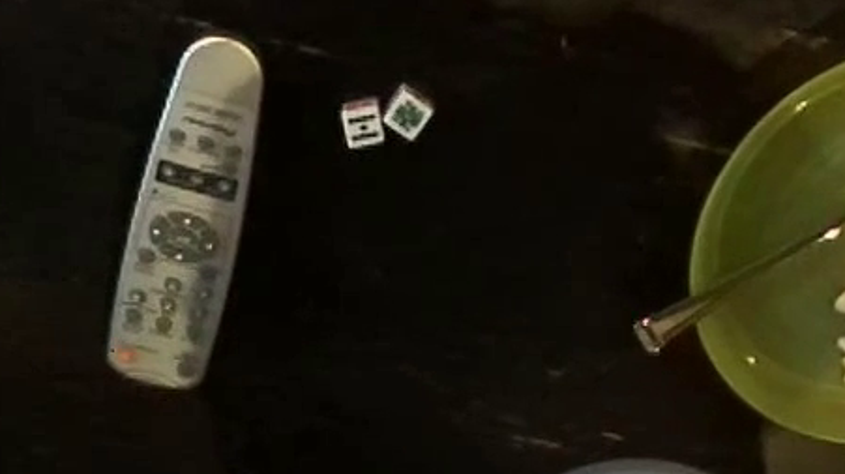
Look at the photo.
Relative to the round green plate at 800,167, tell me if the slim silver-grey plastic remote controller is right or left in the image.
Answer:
Left.
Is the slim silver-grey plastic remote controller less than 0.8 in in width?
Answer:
No.
